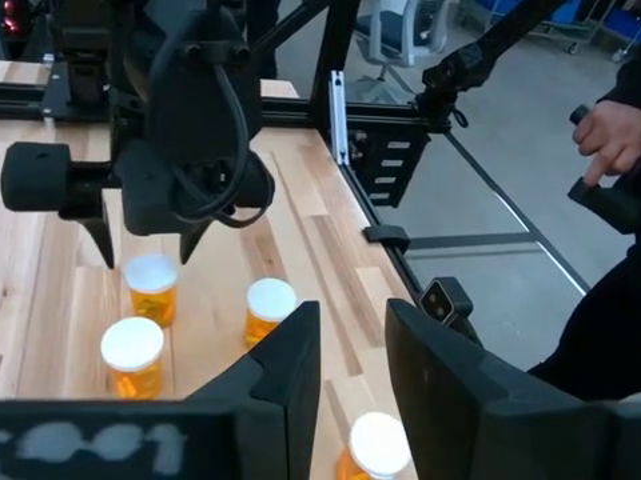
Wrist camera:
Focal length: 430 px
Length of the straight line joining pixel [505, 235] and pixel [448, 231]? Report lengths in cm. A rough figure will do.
32 centimeters
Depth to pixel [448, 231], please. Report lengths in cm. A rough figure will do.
208 centimeters
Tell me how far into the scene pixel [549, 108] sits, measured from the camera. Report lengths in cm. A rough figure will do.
366 centimeters
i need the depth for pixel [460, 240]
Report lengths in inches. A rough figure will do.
80 inches
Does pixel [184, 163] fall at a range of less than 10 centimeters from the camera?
No
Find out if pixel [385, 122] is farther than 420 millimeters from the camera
Yes
